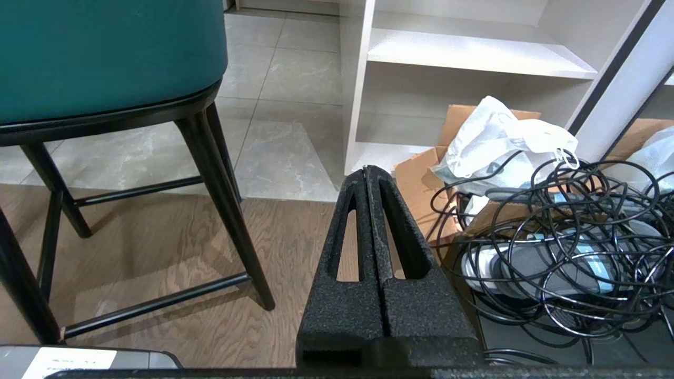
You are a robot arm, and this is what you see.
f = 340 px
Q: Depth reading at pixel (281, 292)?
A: approximately 82.9 centimetres
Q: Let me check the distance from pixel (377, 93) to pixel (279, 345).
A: approximately 93.1 centimetres
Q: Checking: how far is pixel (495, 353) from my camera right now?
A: approximately 52.4 centimetres
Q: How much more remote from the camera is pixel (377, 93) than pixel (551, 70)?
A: approximately 45.8 centimetres
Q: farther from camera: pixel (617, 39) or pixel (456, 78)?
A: pixel (456, 78)
